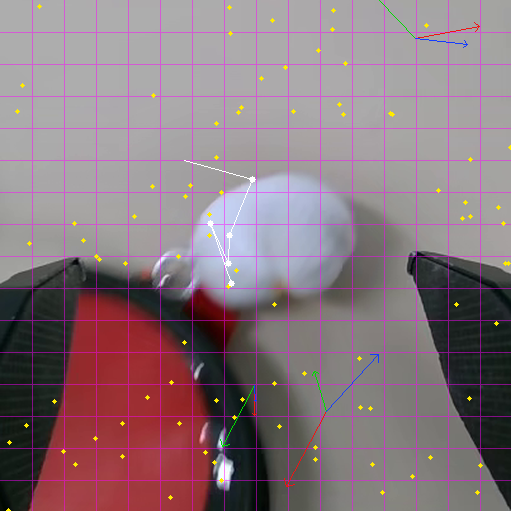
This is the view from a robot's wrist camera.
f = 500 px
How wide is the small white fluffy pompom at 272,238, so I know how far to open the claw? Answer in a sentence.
It measures about 5.2 cm.
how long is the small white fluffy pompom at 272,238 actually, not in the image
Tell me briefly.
close to 7.4 cm
